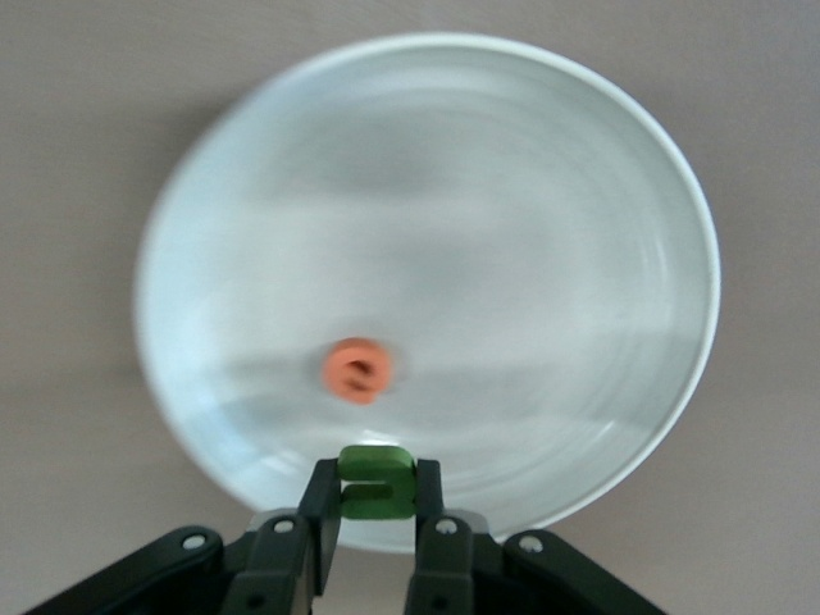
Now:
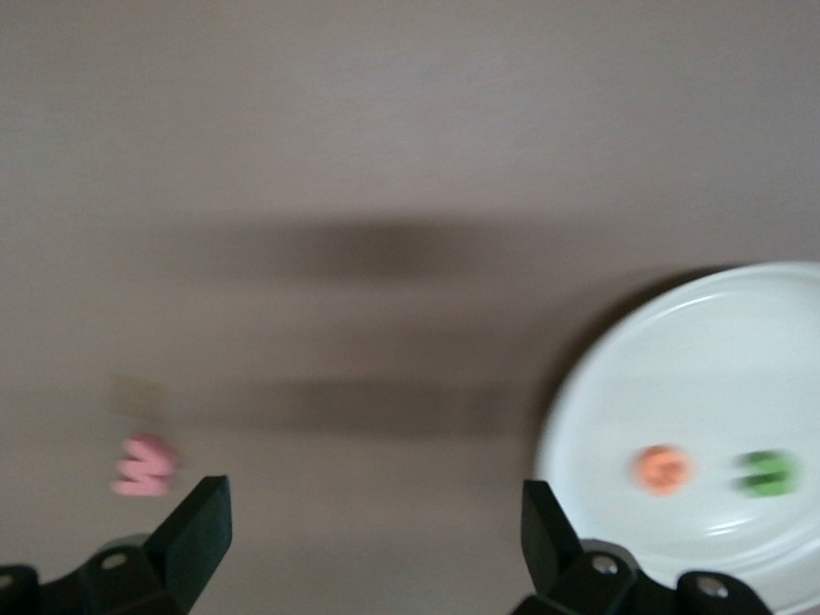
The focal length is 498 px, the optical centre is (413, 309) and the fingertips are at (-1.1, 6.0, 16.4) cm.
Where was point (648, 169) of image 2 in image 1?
out of view
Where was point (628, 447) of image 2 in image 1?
[311, 344]
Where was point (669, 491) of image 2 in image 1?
[372, 397]
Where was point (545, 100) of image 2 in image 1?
out of view
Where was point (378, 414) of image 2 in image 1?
out of view
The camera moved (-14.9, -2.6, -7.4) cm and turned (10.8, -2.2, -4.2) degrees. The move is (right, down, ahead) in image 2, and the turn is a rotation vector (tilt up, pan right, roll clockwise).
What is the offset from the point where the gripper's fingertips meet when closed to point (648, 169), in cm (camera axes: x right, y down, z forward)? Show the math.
Same point in image 1: out of view, so can't triangulate
Depth ≈ 23.3 cm
Right of the camera = (x - centre x) × depth / focal length = (648 - 413) × 23.3 / 498 = 11.0 cm
Down from the camera = (y - centre y) × depth / focal length = (169 - 309) × 23.3 / 498 = -6.6 cm
From the fingertips = (right, down, depth) - fingertips = (11.0, -6.6, 23.3) - (-1.1, 6.0, 16.4) = (12.1, -12.6, 6.9) cm
Is that point where the fingertips would close? no
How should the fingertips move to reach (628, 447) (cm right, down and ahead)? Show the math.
Same point in image 1: (311, 344)
Lens distortion: small
Without the rotation = (311, 344) rotated by (-10.8, 2.2, 4.2) degrees = (322, 433)
Disparity in x = 322 - 628 = -306 px
Pixels from centre = 322 - 413 = -91 px
Depth = (focal length × move right - pixels from centre × move ahead) / disparity = (498 × (-14.9) - (-91) × (-7.4)) / (-306) = (-7420.2 - 673.4) / (-306) = -8093.6 / (-306) = 26.4 cm
Right of the camera = (x - centre x) × depth / focal length = (628 - 413) × 26.4 / 498 = 11.4 cm
Down from the camera = (y - centre y) × depth / focal length = (447 - 309) × 26.4 / 498 = 7.3 cm
From the fingertips = (right, down, depth) - fingertips = (11.4, 7.3, 26.4) - (-1.1, 6.0, 16.4) = (12.5, 1.3, 10.0) cm
Is that point where the fingertips would close? no
